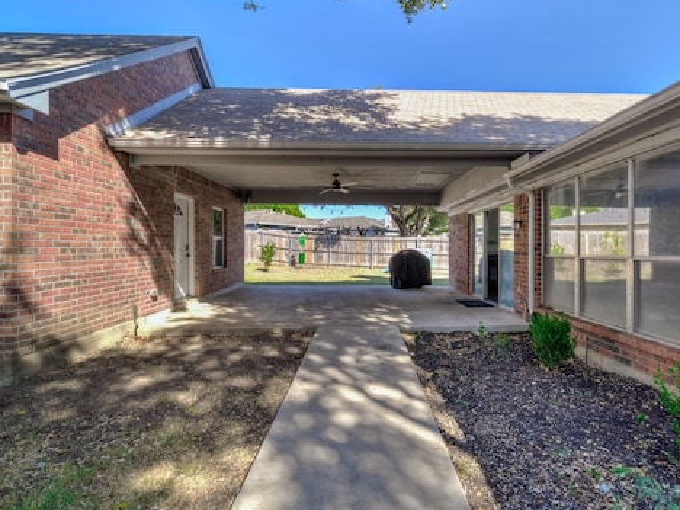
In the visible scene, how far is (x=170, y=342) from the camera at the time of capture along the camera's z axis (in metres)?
5.79

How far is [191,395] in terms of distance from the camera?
391 centimetres

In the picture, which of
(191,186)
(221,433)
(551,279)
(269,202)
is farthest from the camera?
(269,202)

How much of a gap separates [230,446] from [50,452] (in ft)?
4.39

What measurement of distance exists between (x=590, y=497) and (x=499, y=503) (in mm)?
577

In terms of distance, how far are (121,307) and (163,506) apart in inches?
173

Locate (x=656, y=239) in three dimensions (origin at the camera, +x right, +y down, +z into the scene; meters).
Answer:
(3.24, -0.17, 3.80)

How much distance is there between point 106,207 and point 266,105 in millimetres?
3946

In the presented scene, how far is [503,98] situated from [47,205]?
30.2 ft

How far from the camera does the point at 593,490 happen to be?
2.36 m

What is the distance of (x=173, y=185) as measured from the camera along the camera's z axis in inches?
307

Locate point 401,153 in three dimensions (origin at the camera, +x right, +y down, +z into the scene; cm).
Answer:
(100, -163, 606)

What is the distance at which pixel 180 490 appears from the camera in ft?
8.02

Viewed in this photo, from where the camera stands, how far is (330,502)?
2.23 m

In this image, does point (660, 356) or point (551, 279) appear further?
point (551, 279)

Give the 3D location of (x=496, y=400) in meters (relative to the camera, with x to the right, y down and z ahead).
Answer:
(1.55, 1.43, 3.76)

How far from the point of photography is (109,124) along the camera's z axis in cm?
588

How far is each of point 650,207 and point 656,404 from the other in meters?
1.95

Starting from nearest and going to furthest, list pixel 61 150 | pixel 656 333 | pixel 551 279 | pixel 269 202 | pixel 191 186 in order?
pixel 656 333 < pixel 61 150 < pixel 551 279 < pixel 191 186 < pixel 269 202

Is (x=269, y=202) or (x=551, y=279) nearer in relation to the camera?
(x=551, y=279)

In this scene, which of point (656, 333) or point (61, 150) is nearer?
point (656, 333)

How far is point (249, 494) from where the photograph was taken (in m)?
2.32

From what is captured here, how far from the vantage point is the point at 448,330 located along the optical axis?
5.90 metres
